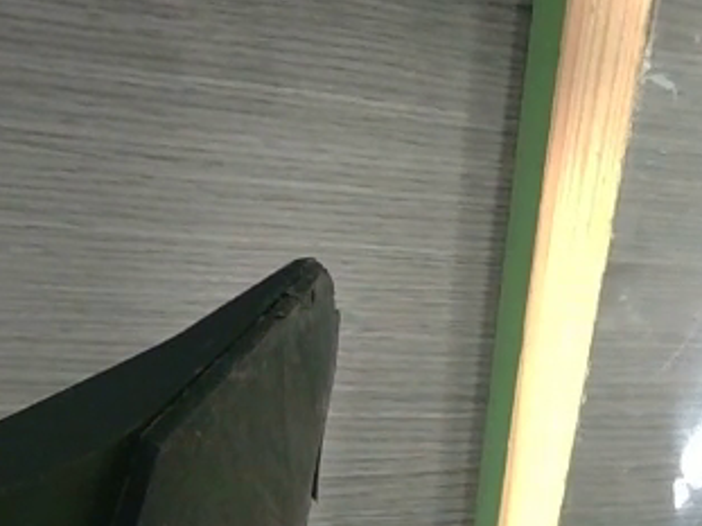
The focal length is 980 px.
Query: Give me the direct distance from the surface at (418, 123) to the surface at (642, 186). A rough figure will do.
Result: Straight line: 0.05 meters.
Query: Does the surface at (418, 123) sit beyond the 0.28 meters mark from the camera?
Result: Nope.
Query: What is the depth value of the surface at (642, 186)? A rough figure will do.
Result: The camera is 0.20 meters from the surface at (642, 186).
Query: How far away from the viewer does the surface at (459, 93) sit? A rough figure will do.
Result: I'd estimate 0.18 meters.
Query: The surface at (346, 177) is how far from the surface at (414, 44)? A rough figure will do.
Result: ~0.03 meters
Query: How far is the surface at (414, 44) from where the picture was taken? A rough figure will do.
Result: The depth is 0.18 meters.
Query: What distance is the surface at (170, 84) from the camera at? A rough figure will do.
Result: I'd say 0.18 meters.
